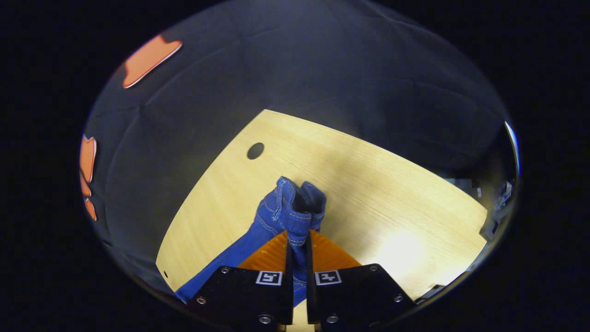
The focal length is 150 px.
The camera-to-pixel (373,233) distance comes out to 17 cm.
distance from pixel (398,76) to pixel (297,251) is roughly 71 cm
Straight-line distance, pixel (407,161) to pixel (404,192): 7 cm.
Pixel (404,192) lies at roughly 19 cm from the camera.
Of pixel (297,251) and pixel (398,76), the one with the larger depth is pixel (398,76).
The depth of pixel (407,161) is 21 cm.
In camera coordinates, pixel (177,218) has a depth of 38 cm.
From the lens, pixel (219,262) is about 22 cm away.
